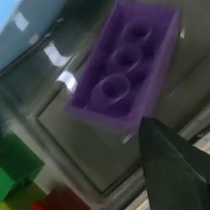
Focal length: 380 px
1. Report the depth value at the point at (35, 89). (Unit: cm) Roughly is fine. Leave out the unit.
22
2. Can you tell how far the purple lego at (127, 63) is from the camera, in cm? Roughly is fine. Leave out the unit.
17
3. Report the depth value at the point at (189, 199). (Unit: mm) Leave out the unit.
93
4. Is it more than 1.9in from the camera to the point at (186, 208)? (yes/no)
yes
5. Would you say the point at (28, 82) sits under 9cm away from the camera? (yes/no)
no
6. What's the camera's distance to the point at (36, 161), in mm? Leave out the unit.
230
